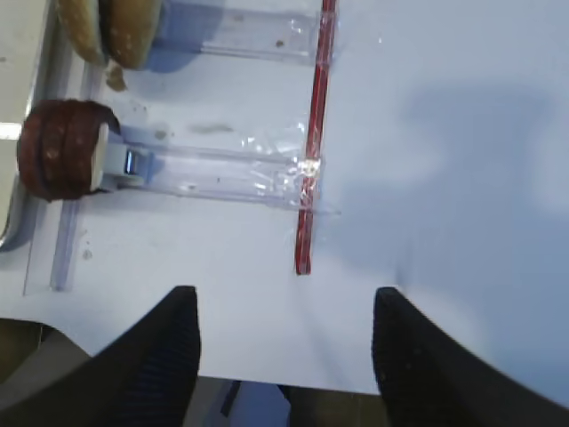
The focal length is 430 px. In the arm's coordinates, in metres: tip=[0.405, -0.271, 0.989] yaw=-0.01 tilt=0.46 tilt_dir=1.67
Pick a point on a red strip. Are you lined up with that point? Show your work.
Red strip: pixel (303, 249)
Going straight down, the gripper lands at: (297, 267)
Gap right in the image ≈ 0.004 m
Gap up in the image ≈ 0.013 m
Image right, in the arm's axes = (cos(yaw), sin(yaw)) = (cos(-0.01), sin(-0.01)) = (1.000, -0.010)
Image up, in the arm's axes = (-sin(yaw), cos(yaw)) = (0.010, 1.000)
Move = gap right · image right + gap up · image up = 0.004 · (1.000, -0.010) + 0.013 · (0.010, 1.000) = (0.004, 0.013) m
Target = tip + move = (0.405, -0.271) + (0.004, 0.013) = (0.409, -0.258) m
Distance to move = √(0.004² + 0.013²) = 0.014 m
Lined up (within 0.02 m)? 0.014 < 0.02, so yes
